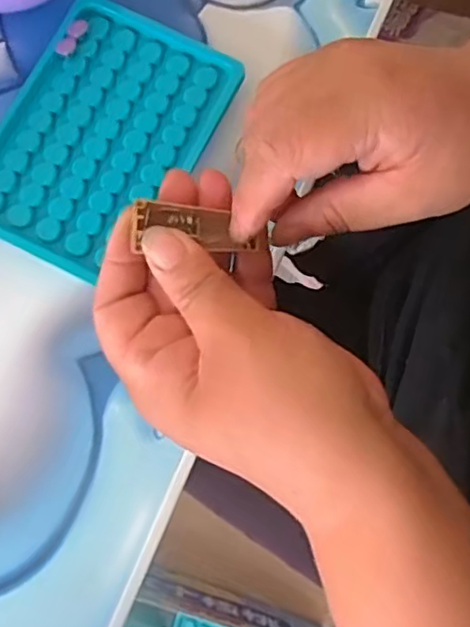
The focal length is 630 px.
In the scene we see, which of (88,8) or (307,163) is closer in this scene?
(307,163)

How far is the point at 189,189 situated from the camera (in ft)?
0.82

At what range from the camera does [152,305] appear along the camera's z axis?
0.24 metres

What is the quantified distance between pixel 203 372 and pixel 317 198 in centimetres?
8.1

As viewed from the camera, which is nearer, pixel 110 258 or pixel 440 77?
pixel 440 77

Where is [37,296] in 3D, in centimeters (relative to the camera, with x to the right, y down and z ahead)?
(-9.6, -0.9, 30.5)

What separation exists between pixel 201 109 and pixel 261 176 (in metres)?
0.11

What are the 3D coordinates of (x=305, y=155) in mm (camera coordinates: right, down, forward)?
(24, -54, 209)

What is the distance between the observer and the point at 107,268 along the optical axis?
0.24 m

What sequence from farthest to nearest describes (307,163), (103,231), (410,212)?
(103,231), (410,212), (307,163)

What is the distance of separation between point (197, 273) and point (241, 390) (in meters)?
0.04

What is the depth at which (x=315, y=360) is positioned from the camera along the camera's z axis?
0.701ft

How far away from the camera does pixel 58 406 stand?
11.92 inches

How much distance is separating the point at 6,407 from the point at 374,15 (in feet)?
0.92

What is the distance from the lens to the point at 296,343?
0.21 m

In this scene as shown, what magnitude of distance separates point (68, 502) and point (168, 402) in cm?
10.5

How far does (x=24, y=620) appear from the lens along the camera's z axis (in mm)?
293

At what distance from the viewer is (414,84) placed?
209 mm

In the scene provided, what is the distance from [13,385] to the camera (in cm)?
30.4

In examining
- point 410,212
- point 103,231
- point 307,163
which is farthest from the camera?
point 103,231

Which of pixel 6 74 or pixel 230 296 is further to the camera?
pixel 6 74

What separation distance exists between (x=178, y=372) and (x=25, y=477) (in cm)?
11.9

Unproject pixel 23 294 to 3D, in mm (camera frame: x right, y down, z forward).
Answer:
(-102, -10, 305)
